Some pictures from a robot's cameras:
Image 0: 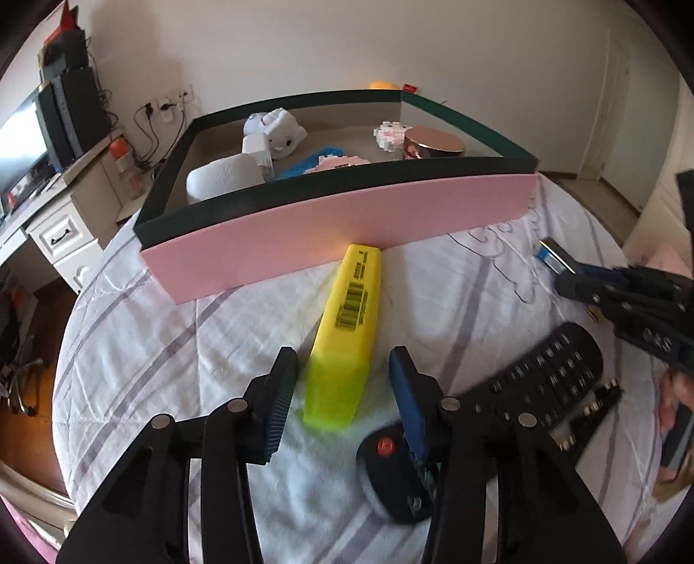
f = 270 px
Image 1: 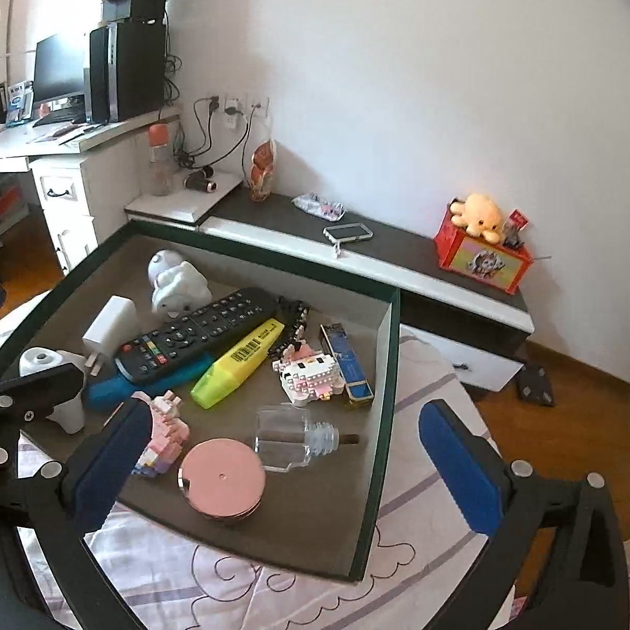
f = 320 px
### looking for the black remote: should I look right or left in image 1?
Left

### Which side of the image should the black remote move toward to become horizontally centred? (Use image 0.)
Left

